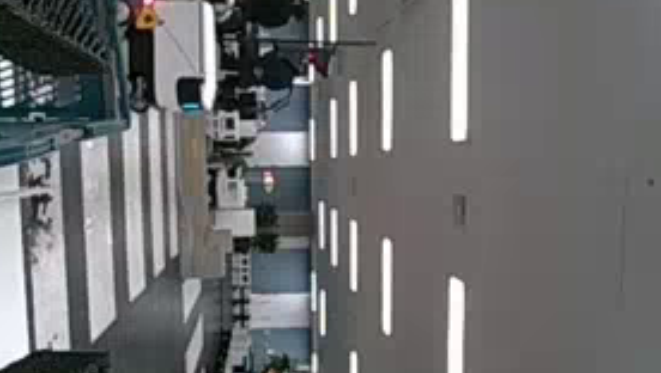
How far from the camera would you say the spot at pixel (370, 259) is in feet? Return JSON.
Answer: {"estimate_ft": 25.4}
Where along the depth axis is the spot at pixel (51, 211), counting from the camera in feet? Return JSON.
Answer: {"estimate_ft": 8.2}
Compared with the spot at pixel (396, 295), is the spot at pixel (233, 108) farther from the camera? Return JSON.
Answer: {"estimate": true}
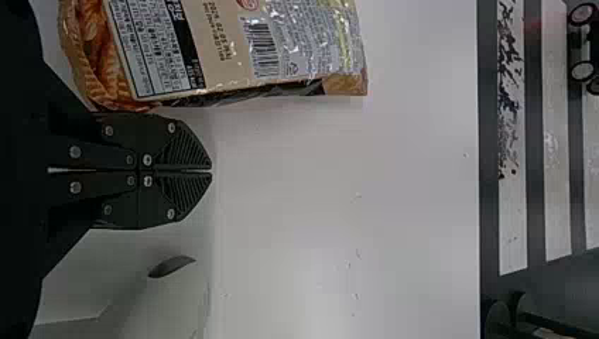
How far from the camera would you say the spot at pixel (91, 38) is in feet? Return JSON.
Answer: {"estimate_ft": 0.5}
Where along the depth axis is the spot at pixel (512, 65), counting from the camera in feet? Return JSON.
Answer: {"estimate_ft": 7.0}
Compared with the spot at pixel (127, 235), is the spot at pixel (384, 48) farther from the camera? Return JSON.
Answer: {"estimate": true}
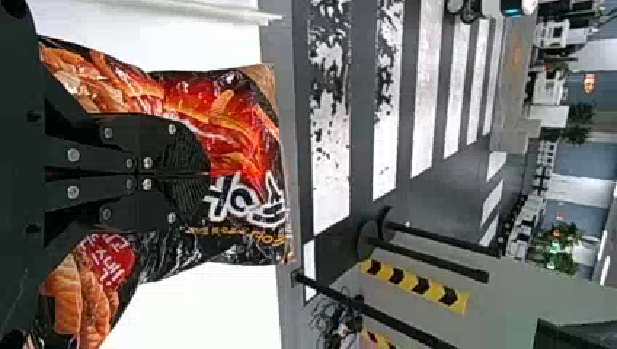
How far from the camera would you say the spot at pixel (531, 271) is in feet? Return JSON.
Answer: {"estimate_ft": 7.6}
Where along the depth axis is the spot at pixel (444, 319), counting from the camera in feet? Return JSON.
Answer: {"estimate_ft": 7.1}
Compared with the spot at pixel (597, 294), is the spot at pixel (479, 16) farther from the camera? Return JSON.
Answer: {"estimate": true}
